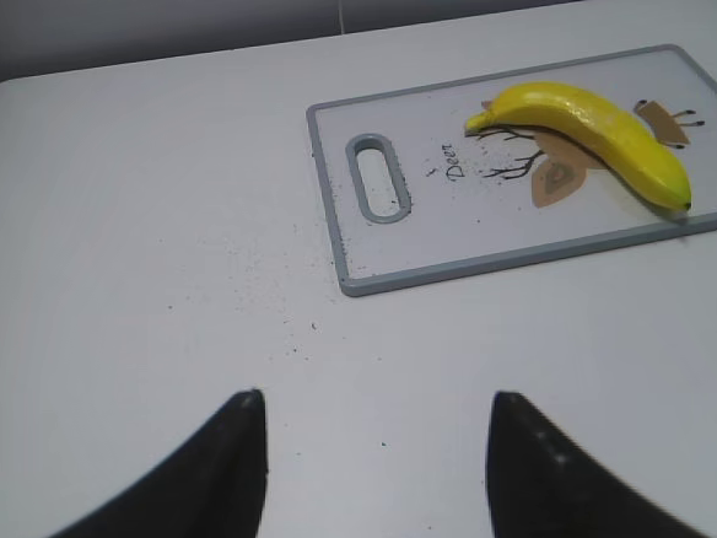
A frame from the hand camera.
Operator: Does the board located at (461, 240) lie left or right of the jaws? Tell me briefly.
Robot: Right!
Operator: the banana located at (589, 120) less than 80 cm from the end effector fingertips
Robot: yes
Operator: How far off is the board located at (461, 240) from whoever took this picture? A rough figure will do. Tell me briefly.
Robot: 45 cm from the camera.
